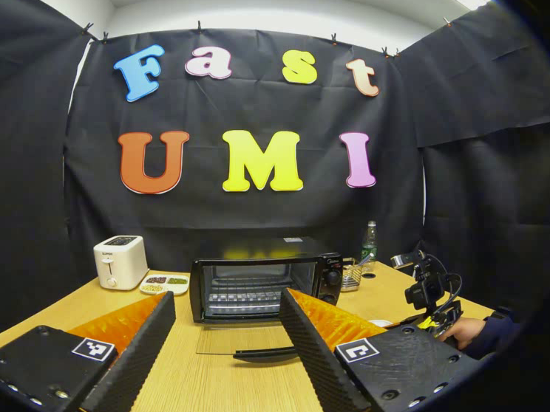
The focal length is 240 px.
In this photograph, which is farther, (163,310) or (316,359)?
(163,310)

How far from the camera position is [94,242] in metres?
0.808

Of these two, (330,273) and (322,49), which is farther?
(322,49)

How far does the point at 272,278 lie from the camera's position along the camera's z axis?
0.681 meters

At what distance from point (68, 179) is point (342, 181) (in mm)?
1239

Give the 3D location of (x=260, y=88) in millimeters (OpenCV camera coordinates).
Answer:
(-47, -625, 989)

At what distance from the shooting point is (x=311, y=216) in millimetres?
1021

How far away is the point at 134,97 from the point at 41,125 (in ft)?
1.508

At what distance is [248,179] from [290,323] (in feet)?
2.960

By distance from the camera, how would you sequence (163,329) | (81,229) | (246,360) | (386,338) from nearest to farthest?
1. (386,338)
2. (163,329)
3. (246,360)
4. (81,229)

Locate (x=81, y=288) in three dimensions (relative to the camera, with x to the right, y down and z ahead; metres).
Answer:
(-0.574, 0.310, 0.503)

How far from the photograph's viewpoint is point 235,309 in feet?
1.624

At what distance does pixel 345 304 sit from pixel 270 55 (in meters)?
1.269

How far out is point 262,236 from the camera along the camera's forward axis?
99.1 cm

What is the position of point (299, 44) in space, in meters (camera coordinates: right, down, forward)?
(0.186, -1.005, 1.023)

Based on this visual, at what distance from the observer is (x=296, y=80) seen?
1030 mm

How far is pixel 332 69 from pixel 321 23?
53.6cm

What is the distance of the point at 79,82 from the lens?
0.680 m

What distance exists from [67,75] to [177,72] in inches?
21.76

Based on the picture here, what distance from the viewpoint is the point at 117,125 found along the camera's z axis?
2.638ft

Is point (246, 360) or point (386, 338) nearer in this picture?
point (386, 338)

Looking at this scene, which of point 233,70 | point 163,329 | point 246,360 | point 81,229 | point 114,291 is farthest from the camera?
point 233,70

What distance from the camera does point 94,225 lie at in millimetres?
808
